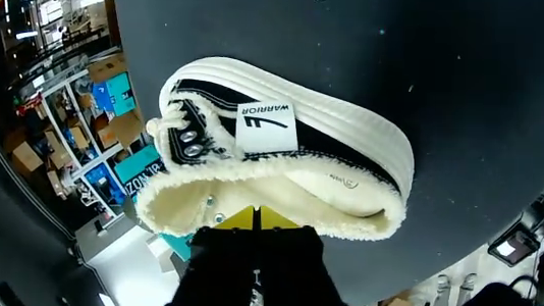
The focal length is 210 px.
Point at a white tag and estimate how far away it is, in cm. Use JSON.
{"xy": [265, 129], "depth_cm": 12.0}
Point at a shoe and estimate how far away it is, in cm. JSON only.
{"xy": [344, 200], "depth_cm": 12.7}
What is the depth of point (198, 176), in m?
0.102
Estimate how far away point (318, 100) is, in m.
0.136
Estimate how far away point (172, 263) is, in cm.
276.9
